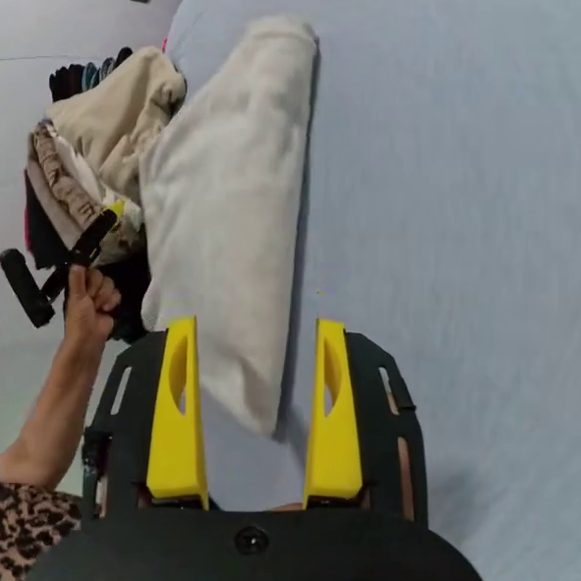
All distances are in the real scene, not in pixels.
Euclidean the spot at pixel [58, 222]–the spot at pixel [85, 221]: 0.073m
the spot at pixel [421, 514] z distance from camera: 0.050m
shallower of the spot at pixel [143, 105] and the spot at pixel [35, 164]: The spot at pixel [35, 164]
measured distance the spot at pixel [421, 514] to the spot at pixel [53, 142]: 0.726m
